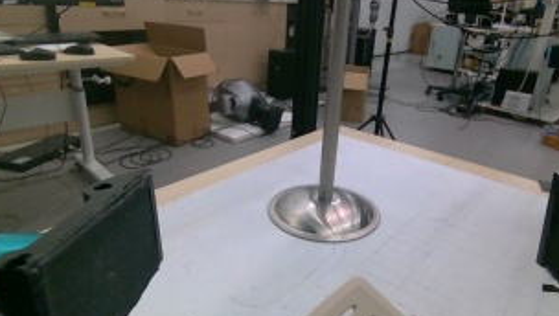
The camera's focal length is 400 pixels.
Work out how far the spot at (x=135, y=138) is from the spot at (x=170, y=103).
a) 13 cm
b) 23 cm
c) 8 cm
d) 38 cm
d
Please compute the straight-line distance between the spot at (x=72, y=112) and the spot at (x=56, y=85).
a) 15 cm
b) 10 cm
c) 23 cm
c
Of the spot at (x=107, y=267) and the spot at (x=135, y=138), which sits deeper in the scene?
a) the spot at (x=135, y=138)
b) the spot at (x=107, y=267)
a
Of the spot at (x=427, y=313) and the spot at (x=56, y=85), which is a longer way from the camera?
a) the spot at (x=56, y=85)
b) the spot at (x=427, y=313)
a
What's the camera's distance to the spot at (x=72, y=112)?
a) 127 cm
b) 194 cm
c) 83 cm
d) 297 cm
b
